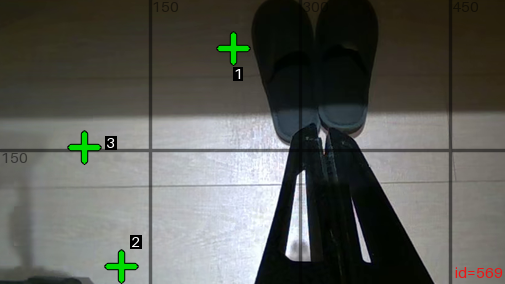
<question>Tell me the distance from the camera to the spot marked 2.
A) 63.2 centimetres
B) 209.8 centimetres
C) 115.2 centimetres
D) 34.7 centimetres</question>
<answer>A)</answer>
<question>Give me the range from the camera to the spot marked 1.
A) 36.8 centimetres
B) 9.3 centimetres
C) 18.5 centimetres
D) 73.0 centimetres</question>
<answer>D)</answer>
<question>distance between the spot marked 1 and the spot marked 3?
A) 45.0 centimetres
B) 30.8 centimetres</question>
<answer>B)</answer>
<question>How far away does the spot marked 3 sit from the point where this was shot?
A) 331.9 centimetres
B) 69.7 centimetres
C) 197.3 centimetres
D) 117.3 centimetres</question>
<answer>B)</answer>
